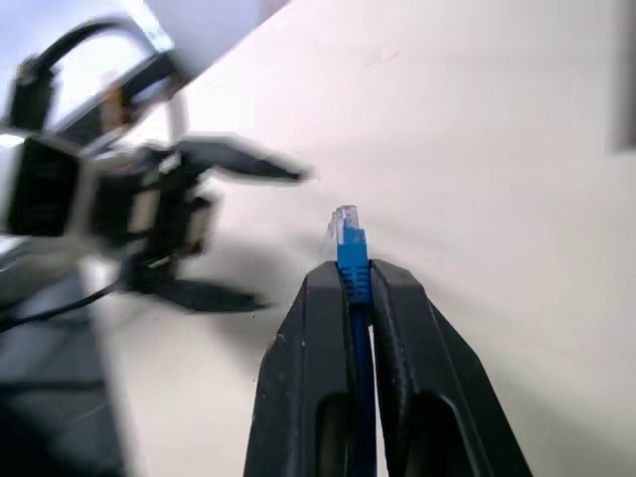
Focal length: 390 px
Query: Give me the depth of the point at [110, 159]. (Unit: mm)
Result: 203 mm from the camera.
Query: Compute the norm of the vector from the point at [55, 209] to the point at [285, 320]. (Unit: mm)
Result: 159 mm
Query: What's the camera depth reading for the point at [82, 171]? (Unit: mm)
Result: About 186 mm from the camera.
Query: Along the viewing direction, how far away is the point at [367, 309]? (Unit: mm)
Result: Approximately 86 mm.
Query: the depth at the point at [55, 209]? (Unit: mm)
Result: Somewhere near 179 mm.
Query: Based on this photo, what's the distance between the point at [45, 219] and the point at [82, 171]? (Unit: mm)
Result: Roughly 28 mm.
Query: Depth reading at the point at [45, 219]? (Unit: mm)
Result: About 177 mm.
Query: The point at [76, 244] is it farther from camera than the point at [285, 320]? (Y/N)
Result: Y
